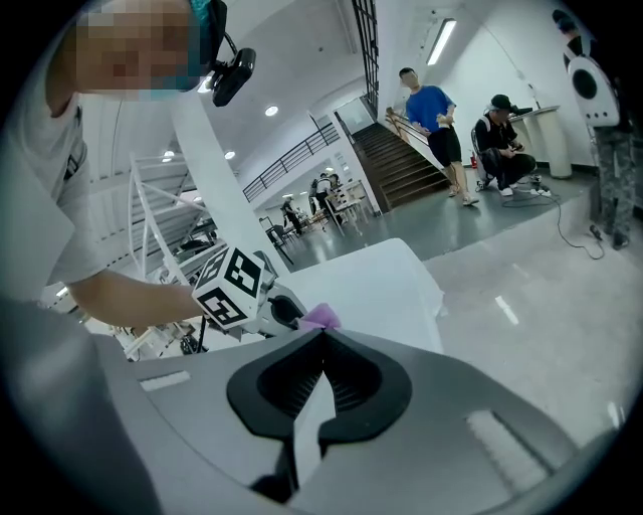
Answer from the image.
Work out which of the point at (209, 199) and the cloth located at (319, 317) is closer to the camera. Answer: The cloth located at (319, 317), it seems.
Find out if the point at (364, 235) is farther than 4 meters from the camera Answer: No
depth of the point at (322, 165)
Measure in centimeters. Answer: It's roughly 593 centimeters from the lens.
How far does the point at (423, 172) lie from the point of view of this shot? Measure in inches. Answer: It's 97 inches away.
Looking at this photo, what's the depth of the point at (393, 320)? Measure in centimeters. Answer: 23 centimeters or so.
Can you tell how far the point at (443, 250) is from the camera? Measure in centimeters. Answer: It's 91 centimeters away.
